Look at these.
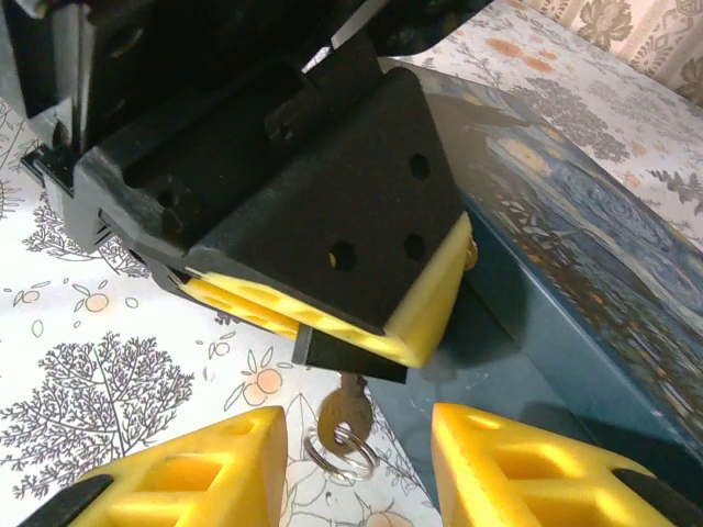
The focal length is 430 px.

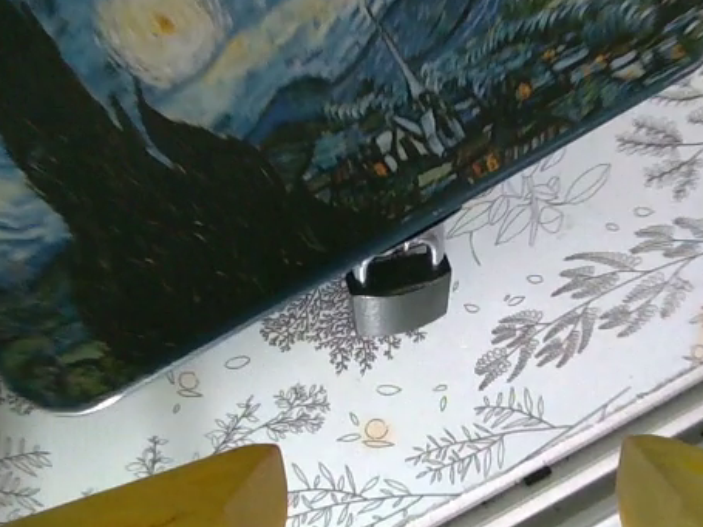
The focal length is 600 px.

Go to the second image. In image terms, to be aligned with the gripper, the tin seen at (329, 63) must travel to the right.
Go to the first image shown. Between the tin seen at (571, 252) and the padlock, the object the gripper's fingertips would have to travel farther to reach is the tin.
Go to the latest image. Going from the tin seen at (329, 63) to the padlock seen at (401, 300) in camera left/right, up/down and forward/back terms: 0.4in right, 2.1in down and 2.2in forward.
